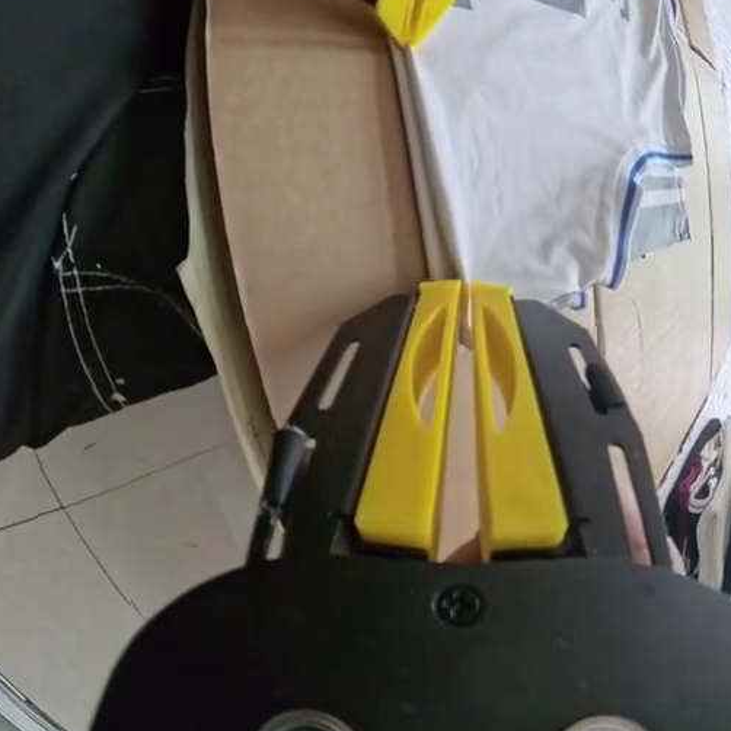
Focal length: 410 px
Query: Estimate the distance from the camera to point (605, 157). (Unit: cm) Reply in plain English.
Result: The distance between the camera and point (605, 157) comes out to 31.7 centimetres.
Query: Please tell me the depth of point (206, 462) as seen from the camera. (Unit: cm) Reply in plain English.
Result: The distance between the lens and point (206, 462) is 103.5 centimetres.
Query: Looking at this photo, what's the depth of point (159, 315), in cm? Reply in plain English.
Result: The distance between the camera and point (159, 315) comes out to 21.8 centimetres.
